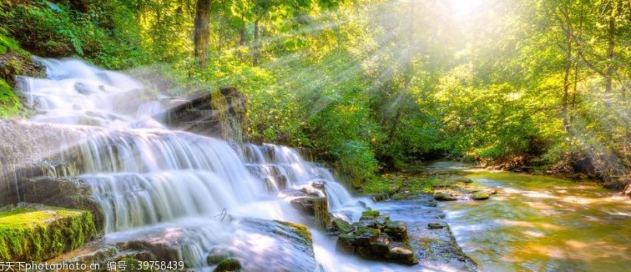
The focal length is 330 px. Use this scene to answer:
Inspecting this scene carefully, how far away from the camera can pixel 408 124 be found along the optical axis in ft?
69.9

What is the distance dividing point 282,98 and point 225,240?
8.13 metres

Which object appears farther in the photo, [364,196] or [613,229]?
[364,196]

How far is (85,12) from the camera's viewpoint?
13.8 metres

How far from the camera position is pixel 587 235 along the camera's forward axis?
690 cm

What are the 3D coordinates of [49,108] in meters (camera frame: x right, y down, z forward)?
(-6.32, -0.65, 7.77)

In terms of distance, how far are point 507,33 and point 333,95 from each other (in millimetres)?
6756

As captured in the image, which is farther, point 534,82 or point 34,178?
point 534,82

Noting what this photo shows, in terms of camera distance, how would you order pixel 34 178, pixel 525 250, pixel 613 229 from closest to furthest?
1. pixel 34 178
2. pixel 525 250
3. pixel 613 229

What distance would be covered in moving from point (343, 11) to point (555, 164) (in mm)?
13851

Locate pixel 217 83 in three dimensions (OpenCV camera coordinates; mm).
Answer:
(-3295, -1778, 11048)

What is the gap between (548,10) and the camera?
11908 millimetres

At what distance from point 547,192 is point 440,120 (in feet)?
51.5

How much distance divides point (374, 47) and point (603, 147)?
38.4 ft

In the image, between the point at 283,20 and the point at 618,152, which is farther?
the point at 618,152

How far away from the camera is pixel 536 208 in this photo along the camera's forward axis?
9.39 metres

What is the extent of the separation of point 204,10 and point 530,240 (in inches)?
448

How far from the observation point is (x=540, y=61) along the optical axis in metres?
13.4

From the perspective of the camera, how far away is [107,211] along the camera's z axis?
4351mm

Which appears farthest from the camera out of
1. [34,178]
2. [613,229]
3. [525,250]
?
[613,229]

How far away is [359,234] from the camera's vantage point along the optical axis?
6.04m

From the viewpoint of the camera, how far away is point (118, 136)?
5.93m

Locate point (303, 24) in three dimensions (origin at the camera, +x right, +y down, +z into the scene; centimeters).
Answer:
(-13, -114, 338)
